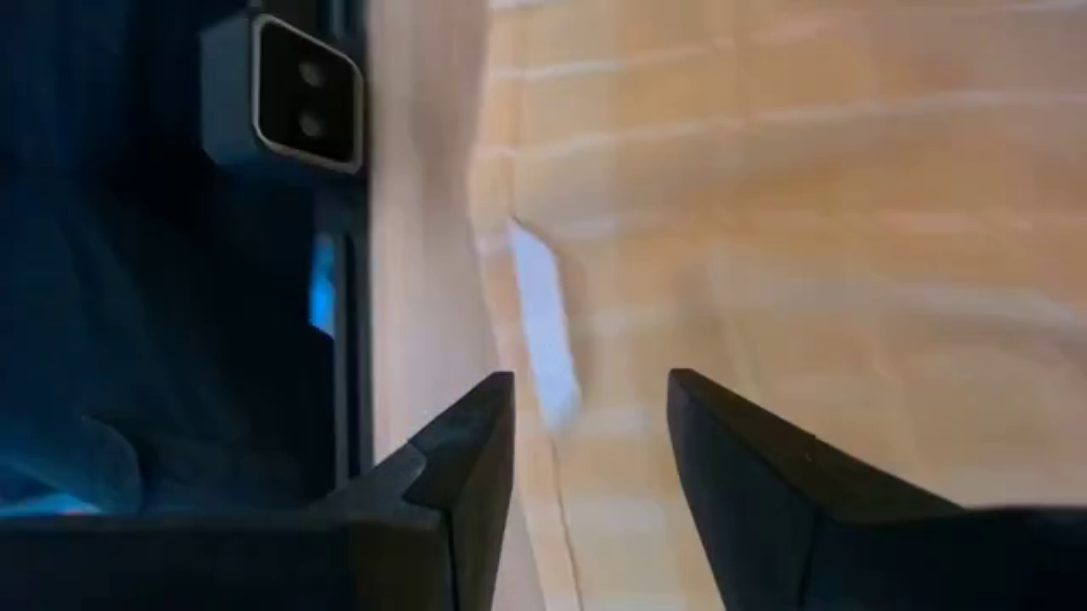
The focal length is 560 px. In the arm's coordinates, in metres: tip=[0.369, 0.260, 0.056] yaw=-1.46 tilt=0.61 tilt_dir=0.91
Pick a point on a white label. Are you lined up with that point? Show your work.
White label: pixel (544, 323)
Where the gripper would land if it went straight down: (668, 380)
Gap right in the image ≈ -0.039 m
Gap up in the image ≈ 0.017 m
Image right, in the arm's axes = (cos(yaw), sin(yaw)) = (cos(-1.46), sin(-1.46)) = (0.111, -0.994)
Image up, in the arm's axes = (-sin(yaw), cos(yaw)) = (0.994, 0.111)
Move = gap right × image right + gap up × image up = -0.039 × (0.111, -0.994) + 0.017 × (0.994, 0.111) = (0.013, 0.041) m
Goal = tip + move = (0.369, 0.260) + (0.013, 0.041) = (0.382, 0.301) m
Distance to move = √(0.013² + 0.041²) = 0.043 m
Lined up (within 0.02 m)? 0.043 ≥ 0.02, so no
